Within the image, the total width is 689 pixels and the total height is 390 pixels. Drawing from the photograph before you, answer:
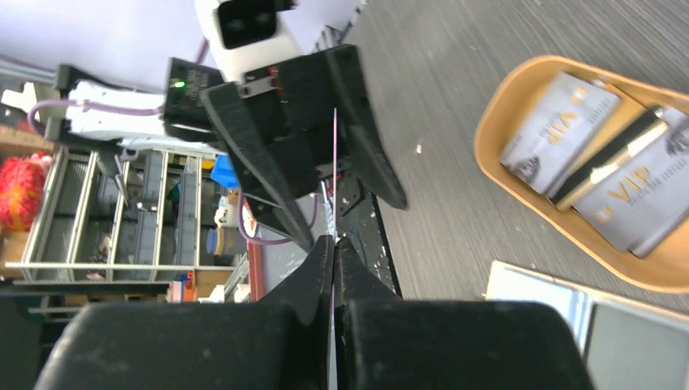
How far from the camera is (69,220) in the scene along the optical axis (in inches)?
139.96

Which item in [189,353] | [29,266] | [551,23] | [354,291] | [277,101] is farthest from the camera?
[29,266]

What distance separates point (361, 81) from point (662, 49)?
0.20m

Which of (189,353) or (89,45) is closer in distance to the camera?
(189,353)

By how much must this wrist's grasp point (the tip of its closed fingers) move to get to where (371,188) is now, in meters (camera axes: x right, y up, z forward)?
(0.026, 0.026, 0.109)

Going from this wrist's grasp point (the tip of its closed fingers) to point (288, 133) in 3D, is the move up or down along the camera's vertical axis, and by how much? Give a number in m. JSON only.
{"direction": "up", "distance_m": 0.066}

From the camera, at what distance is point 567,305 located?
26.4cm

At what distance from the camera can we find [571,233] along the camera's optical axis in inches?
9.34

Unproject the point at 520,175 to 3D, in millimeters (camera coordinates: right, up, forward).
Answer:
(153, 21, 298)

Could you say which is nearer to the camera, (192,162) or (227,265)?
(227,265)

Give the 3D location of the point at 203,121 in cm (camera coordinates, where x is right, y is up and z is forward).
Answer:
(-11.9, 6.8, 30.5)

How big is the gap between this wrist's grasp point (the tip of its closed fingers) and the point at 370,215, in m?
0.36

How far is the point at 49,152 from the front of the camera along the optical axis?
11.912 feet

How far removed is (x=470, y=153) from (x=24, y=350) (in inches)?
178.86

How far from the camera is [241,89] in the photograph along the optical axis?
0.778ft

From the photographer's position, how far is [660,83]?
0.24m

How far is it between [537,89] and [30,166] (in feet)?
14.89

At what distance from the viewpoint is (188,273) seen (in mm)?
3777

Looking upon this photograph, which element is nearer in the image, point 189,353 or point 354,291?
point 189,353

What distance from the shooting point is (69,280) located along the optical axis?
344.2 centimetres

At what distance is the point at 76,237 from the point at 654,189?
4.32 m

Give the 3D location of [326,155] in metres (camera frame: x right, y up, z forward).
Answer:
(-0.011, 0.034, 0.277)

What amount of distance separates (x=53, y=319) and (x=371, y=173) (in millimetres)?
4622

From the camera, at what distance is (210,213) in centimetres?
415.5

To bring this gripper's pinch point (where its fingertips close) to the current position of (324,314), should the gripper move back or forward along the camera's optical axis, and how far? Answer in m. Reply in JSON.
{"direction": "back", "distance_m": 0.083}

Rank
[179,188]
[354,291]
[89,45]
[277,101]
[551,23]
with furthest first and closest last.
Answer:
1. [179,188]
2. [89,45]
3. [551,23]
4. [277,101]
5. [354,291]

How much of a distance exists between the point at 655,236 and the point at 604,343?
8.0cm
